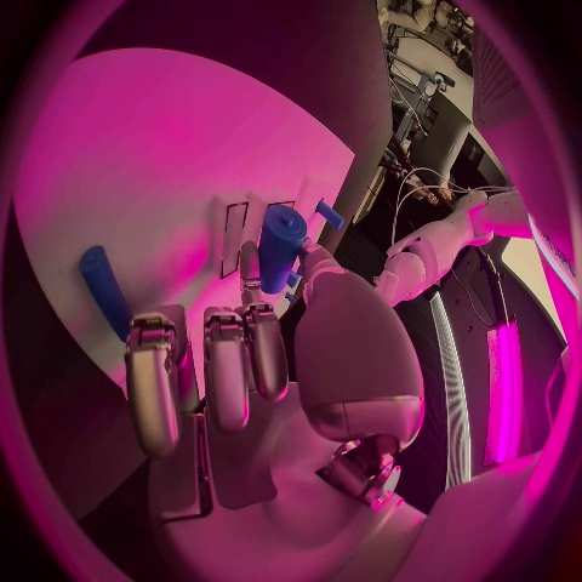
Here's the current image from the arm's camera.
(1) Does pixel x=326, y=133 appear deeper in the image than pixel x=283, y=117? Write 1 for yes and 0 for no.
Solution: 1
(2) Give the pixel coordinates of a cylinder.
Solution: x=281, y=246
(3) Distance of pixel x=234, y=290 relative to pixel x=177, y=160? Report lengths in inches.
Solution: 5 inches
